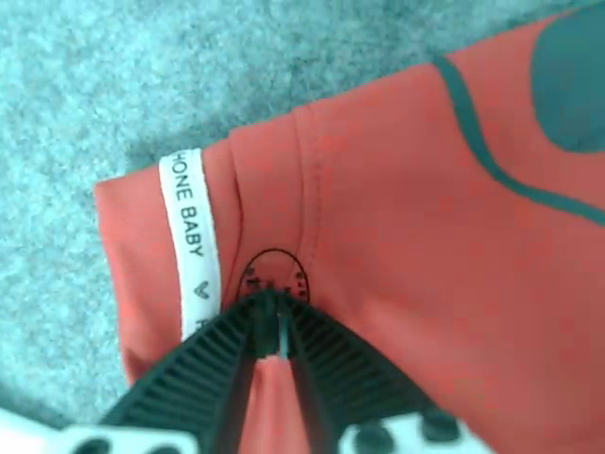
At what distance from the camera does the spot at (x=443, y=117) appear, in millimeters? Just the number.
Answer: 108
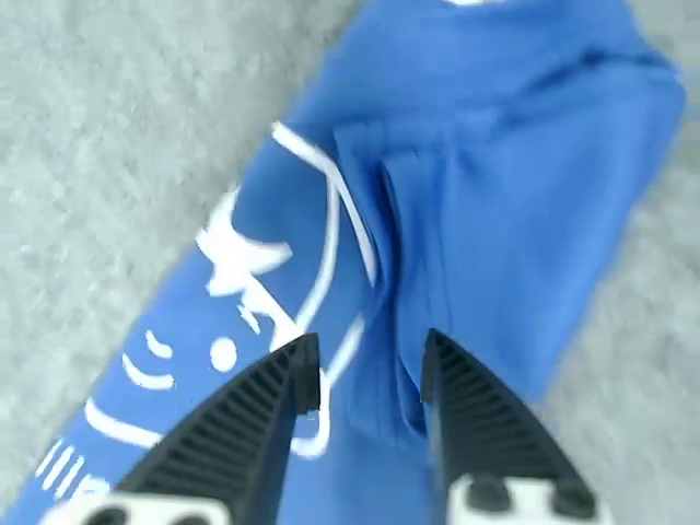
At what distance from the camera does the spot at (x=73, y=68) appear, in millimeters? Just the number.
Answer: 208
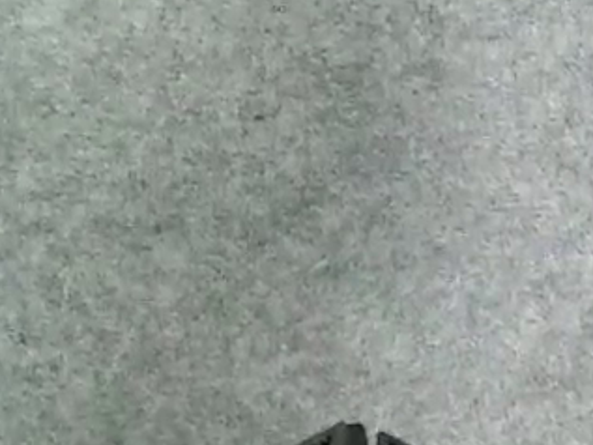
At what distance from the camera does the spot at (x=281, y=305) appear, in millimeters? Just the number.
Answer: 301
